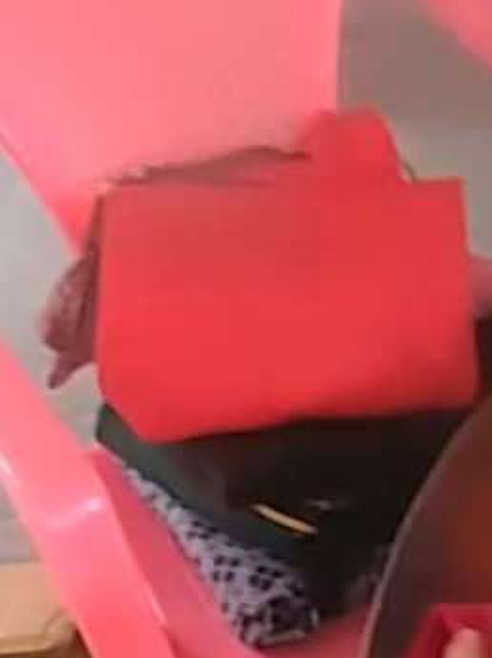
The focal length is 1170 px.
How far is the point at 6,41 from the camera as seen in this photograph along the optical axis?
82.9 centimetres

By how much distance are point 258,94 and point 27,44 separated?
0.588 feet

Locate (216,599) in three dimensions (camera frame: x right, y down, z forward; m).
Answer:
(-0.019, 0.172, 0.726)

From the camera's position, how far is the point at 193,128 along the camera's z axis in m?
0.902

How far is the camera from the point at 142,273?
775mm

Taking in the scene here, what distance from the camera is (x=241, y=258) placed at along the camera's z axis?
80.1 cm

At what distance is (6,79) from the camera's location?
0.831 meters

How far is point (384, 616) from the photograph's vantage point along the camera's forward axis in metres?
0.548

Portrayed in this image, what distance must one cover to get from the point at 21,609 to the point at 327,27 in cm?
48.6

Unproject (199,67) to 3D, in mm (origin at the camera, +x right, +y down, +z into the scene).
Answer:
(-35, -191, 894)

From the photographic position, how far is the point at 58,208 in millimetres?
859

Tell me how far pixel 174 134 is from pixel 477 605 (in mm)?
490

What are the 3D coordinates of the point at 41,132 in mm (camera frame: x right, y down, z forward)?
(-147, -139, 853)

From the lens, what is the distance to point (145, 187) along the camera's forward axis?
2.731ft

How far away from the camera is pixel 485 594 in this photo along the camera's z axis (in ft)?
1.788
